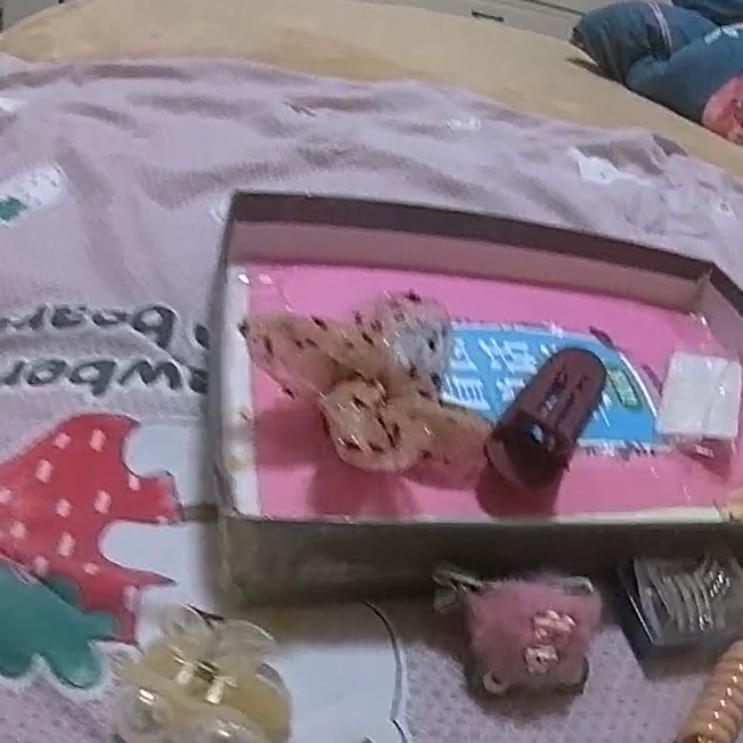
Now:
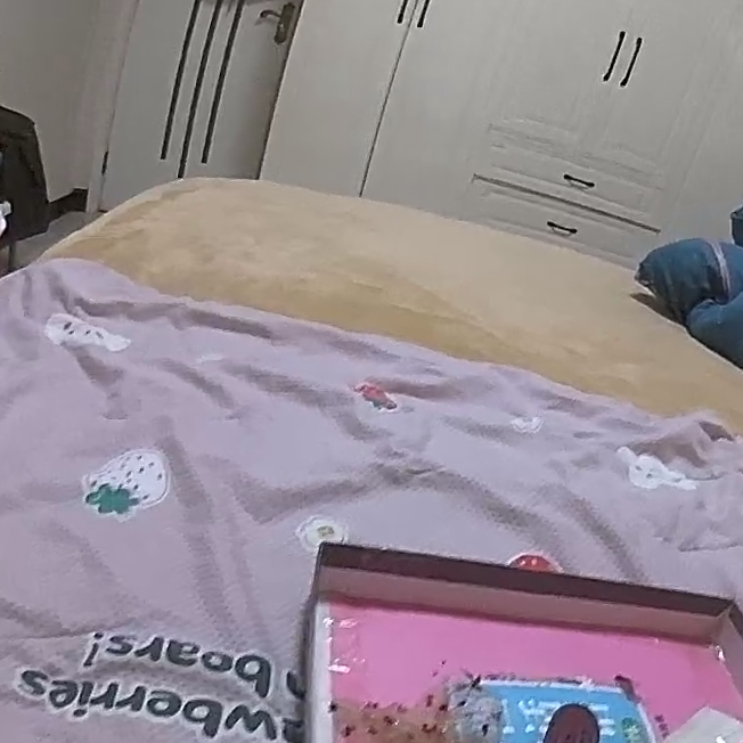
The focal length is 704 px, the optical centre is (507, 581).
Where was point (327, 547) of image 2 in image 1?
[241, 198]
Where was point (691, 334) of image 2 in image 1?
[632, 90]
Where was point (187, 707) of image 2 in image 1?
[74, 370]
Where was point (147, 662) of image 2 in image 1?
[29, 334]
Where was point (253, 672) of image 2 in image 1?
[154, 323]
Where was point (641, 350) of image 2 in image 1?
[581, 94]
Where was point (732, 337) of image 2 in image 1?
[677, 88]
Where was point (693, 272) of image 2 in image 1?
[631, 31]
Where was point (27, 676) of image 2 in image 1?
out of view
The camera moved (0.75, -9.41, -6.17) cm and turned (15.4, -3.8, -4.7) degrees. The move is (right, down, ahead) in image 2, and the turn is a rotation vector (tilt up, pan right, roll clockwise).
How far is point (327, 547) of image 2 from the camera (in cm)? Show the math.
In image 1: (241, 198)
Lens distortion: too large to triangulate
Depth by eye ≈ 40.4 cm
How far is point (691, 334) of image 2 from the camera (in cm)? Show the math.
In image 1: (632, 90)
Lens distortion: too large to triangulate
Depth by eye ≈ 137.8 cm
